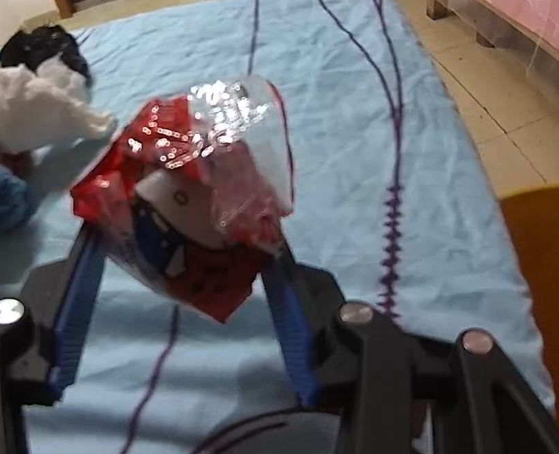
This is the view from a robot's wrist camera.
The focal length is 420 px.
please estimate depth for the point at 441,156 19.2 centimeters.
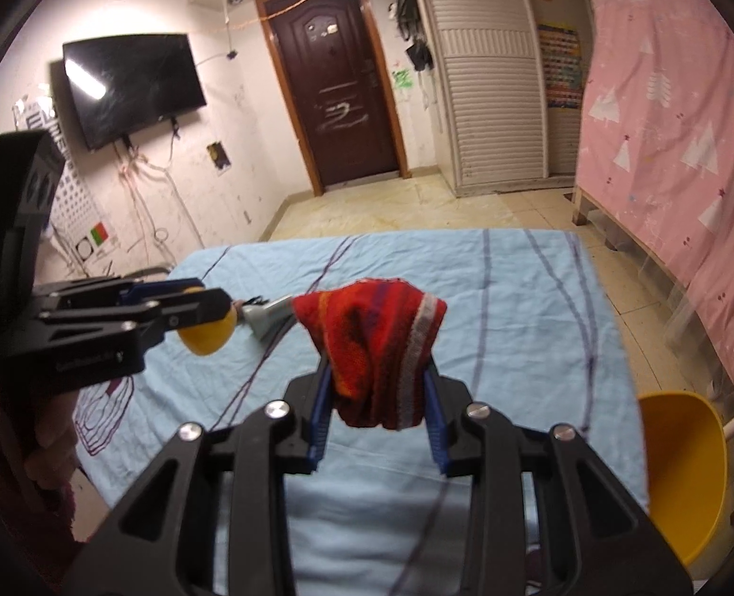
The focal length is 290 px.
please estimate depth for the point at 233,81 163.4 centimeters.
